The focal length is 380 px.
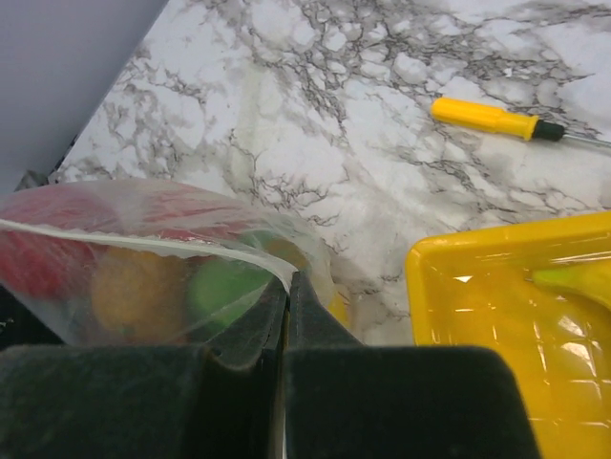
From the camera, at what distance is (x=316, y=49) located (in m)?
0.40

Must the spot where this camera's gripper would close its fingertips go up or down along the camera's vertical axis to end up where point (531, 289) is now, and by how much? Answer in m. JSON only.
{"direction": "down", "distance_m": 0.022}

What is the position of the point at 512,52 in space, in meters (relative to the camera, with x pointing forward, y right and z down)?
(0.310, 0.171, -0.150)

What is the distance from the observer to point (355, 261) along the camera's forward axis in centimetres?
33.2

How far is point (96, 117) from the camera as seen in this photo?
54.7 cm

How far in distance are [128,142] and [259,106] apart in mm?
207

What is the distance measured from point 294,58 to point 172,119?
177mm

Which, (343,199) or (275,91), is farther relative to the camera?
(275,91)

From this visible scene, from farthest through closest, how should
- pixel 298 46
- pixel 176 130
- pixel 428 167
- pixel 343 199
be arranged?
pixel 176 130 > pixel 298 46 > pixel 343 199 > pixel 428 167

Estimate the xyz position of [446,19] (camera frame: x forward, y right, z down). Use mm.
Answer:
(342, 127, -195)

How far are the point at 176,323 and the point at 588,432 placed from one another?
265mm

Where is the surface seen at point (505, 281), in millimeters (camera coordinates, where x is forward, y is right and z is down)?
(274, 146, 37)

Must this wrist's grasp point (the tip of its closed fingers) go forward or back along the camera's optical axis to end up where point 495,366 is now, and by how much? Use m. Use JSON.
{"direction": "back", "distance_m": 0.116}

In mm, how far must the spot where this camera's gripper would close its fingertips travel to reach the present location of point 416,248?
127

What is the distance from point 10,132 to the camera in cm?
54.1

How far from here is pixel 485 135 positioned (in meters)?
0.31

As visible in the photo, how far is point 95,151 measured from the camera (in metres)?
0.53

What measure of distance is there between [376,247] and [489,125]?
132 mm

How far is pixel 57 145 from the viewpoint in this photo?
595 mm

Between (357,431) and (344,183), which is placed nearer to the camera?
(357,431)

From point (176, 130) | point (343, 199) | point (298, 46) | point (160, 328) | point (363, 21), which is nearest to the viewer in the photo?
point (160, 328)

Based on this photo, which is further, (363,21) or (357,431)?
(363,21)

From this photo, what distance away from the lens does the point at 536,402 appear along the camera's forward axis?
9.94 inches

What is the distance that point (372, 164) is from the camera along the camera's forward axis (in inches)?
13.51

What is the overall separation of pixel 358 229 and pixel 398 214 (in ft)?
0.12

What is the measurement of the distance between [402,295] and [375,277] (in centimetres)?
2.7

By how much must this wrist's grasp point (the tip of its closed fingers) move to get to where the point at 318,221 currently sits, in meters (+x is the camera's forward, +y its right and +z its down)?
(0.206, 0.016, -0.029)
